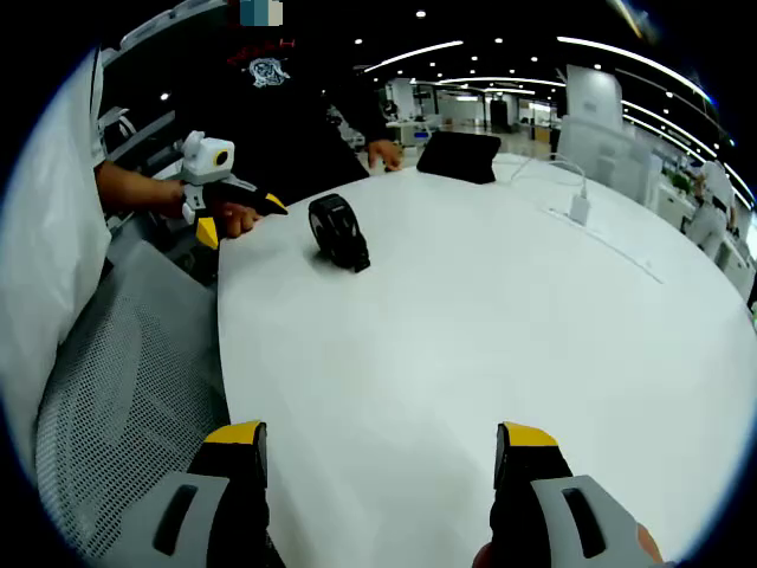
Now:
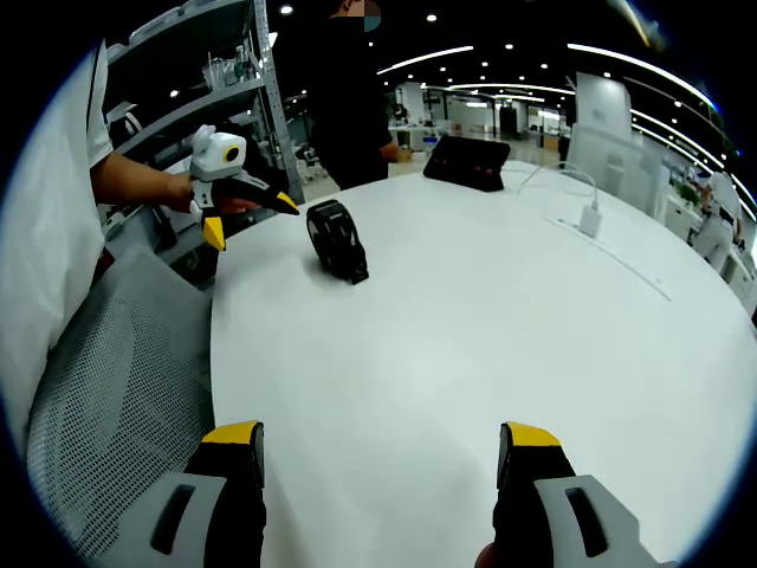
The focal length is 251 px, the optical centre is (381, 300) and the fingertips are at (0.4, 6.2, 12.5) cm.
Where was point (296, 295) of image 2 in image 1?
[298, 286]
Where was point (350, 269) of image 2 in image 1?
[353, 258]
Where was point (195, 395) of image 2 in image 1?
[202, 388]
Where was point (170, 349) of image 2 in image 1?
[178, 343]
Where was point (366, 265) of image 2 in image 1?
[367, 255]
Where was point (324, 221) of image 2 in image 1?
[327, 214]
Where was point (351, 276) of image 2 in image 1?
[354, 264]
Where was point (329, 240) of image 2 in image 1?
[332, 232]
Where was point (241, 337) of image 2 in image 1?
[245, 332]
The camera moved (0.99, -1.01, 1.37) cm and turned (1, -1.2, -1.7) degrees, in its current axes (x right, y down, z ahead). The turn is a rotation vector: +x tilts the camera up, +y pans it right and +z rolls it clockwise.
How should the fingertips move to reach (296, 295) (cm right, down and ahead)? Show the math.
Same point in image 1: (298, 286)
Lens distortion: too large to triangulate
Depth ≈ 30.7 cm
Right of the camera ≈ -10.8 cm
Down from the camera ≈ -0.7 cm
Offset = (right, down, depth) - fingertips = (-10.8, -0.7, 30.7) - (0.4, 6.2, 12.5) = (-11.2, -6.9, 18.2) cm
Between the fingers? no
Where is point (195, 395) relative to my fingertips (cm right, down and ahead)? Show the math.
Same point in image 1: (202, 388)
Lens distortion: too large to triangulate
Depth ≈ 20.3 cm
Right of the camera ≈ -20.1 cm
Down from the camera ≈ 10.3 cm
Offset = (right, down, depth) - fingertips = (-20.1, 10.3, 20.3) - (0.4, 6.2, 12.5) = (-20.5, 4.1, 7.8) cm
Between the fingers? no
